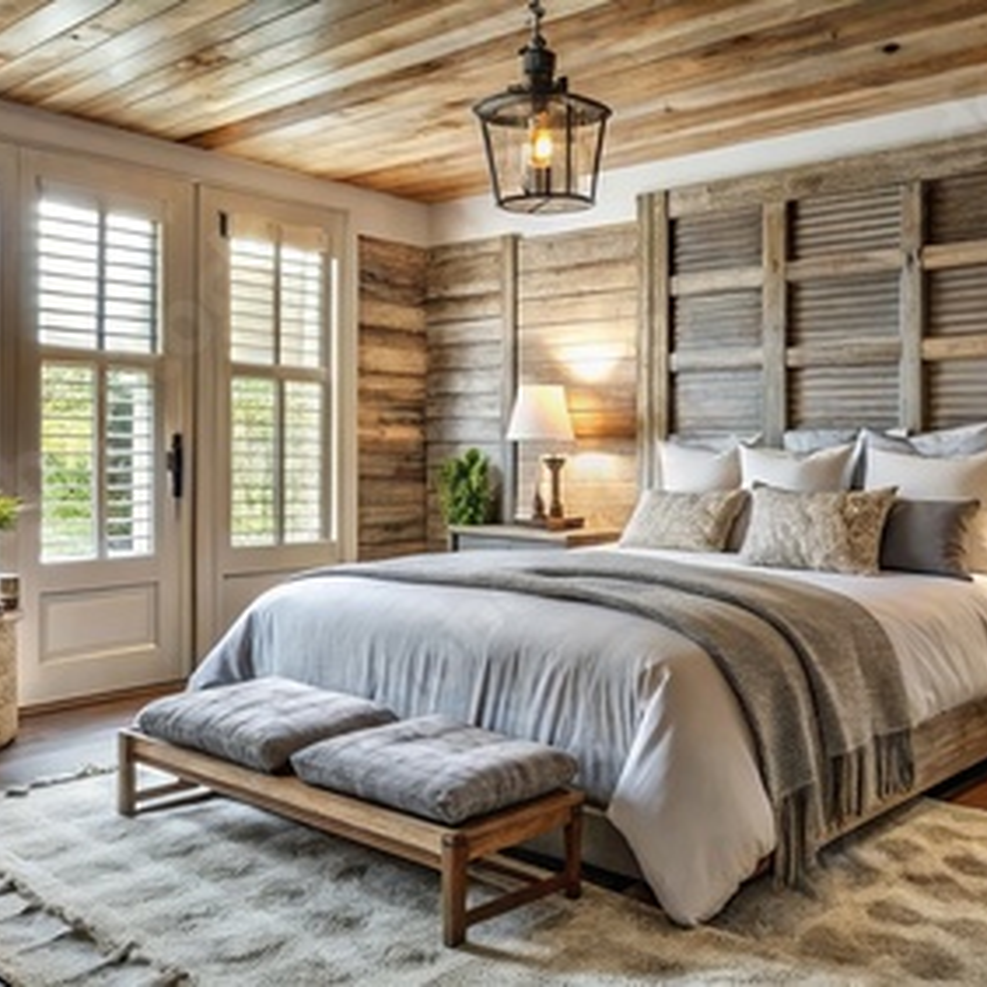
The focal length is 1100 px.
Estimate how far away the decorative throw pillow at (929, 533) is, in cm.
383.8
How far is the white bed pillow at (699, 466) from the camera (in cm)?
492.6
